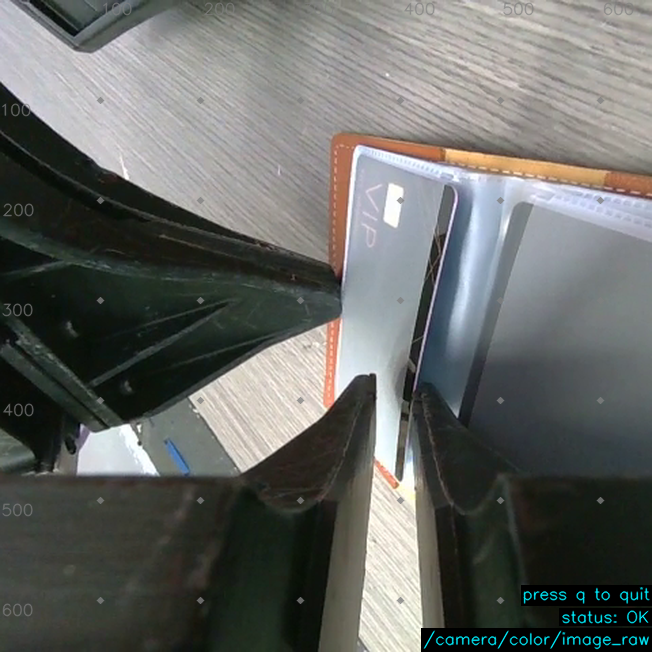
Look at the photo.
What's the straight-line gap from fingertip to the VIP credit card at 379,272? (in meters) 0.036 m
